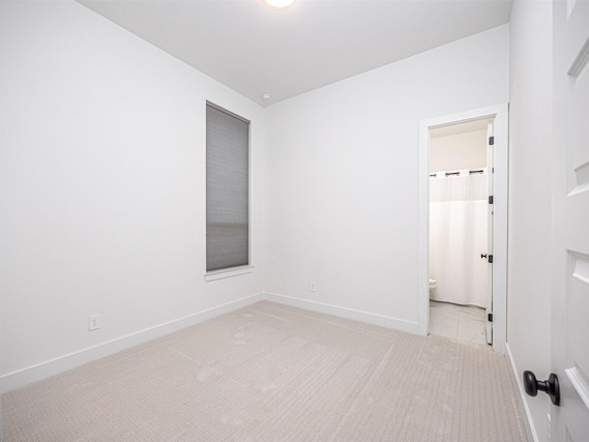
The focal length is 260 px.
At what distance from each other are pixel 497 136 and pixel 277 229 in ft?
8.45

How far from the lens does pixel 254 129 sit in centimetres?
368

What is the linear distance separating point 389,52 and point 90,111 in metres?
2.77

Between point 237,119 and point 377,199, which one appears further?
point 237,119

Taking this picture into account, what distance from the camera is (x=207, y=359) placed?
6.92ft

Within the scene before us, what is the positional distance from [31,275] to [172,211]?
1.16 meters

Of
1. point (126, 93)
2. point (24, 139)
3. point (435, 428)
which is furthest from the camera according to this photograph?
point (126, 93)

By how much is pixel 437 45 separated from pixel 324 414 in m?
3.21

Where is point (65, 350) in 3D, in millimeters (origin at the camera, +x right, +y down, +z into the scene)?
(-1733, 980, 1938)

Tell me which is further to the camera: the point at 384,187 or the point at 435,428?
the point at 384,187

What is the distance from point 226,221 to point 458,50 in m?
3.00

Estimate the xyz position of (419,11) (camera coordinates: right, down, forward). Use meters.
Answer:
(1.00, -1.67, 2.12)

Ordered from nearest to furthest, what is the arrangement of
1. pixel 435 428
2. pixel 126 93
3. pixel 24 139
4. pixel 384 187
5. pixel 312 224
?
pixel 435 428, pixel 24 139, pixel 126 93, pixel 384 187, pixel 312 224

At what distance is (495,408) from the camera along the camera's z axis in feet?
5.22

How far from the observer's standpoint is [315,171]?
11.0 ft

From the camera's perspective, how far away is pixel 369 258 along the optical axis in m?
2.95

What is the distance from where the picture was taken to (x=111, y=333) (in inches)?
86.1

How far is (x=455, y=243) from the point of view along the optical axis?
392 centimetres

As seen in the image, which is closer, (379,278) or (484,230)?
(379,278)

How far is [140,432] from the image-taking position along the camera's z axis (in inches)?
54.0

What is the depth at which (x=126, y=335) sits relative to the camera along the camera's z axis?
2.28 meters

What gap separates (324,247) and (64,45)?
3004 mm

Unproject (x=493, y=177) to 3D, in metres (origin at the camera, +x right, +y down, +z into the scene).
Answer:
(1.79, -0.39, 2.39)
